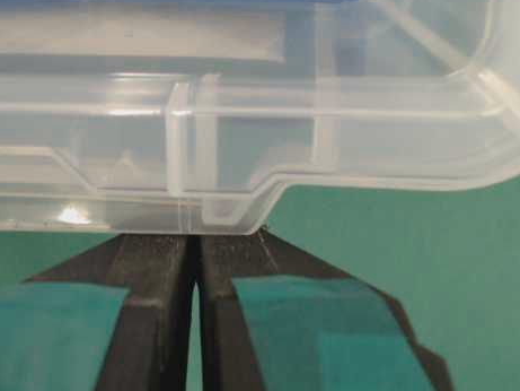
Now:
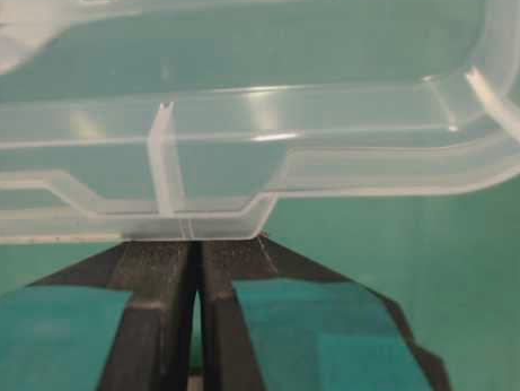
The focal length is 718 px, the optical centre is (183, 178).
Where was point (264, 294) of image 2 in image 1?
on the gripper
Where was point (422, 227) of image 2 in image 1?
out of view
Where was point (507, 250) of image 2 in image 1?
out of view
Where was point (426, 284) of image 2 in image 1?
out of view
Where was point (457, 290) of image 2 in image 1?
out of view
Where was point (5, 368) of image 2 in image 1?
on the gripper
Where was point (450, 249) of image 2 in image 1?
out of view
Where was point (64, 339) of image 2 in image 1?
on the gripper
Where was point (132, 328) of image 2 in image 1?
on the gripper
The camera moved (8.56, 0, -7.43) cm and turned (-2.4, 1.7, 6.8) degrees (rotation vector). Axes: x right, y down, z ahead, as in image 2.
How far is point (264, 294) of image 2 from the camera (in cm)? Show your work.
Match in image 1: it moves with the camera, so can't triangulate
Depth ~ 8.8 cm
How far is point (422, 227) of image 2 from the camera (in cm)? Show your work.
Match in image 1: out of view, so can't triangulate
Depth ~ 37.6 cm
